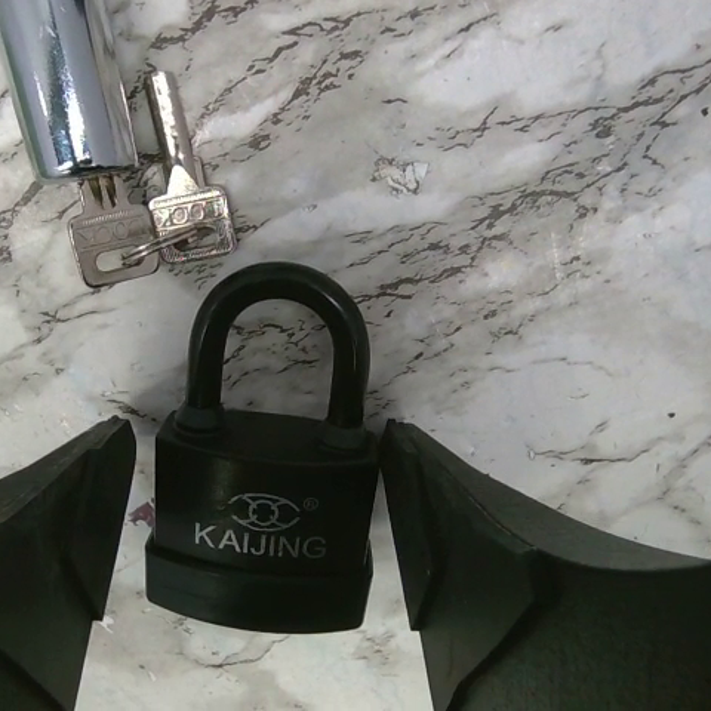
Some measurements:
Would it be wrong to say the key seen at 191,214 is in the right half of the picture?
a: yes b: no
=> a: yes
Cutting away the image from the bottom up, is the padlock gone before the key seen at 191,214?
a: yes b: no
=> a: yes
